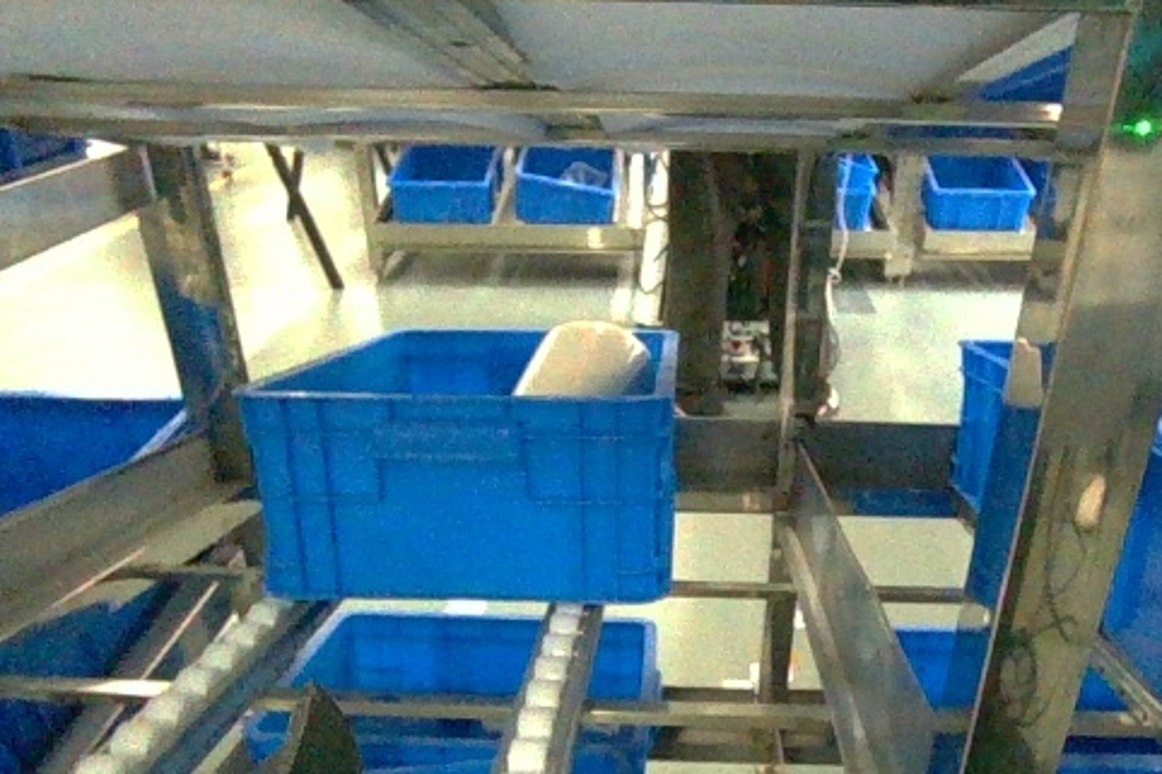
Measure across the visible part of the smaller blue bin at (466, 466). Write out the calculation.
Actual size ~ 31.0 cm
Edge pixels: (254, 466), (676, 466)
Apparent size = 676 - 254 = 422 px
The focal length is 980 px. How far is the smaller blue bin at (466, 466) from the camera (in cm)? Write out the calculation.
Depth = focal length * actual size / apparent size = 980 * 31.0 / 422 = 72.0 cm
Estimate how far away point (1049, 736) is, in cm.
37.1
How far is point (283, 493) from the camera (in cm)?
71.6
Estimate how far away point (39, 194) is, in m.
0.82
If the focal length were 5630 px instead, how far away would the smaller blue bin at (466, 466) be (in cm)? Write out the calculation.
Depth = focal length * actual size / apparent size = 5630 * 31.0 / 422 = 413.6 cm
